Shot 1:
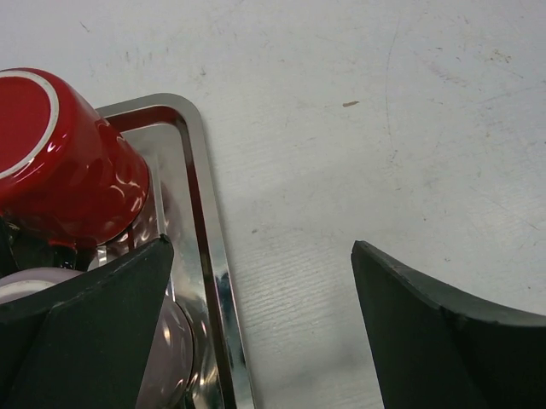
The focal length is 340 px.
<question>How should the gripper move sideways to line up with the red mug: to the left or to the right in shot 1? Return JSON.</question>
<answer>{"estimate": "left"}</answer>
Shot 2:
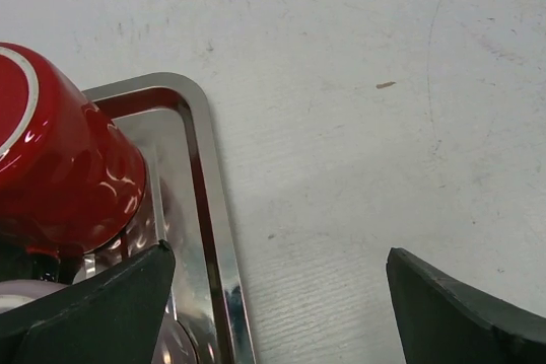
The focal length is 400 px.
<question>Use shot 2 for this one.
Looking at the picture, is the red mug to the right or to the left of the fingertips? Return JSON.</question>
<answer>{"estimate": "left"}</answer>
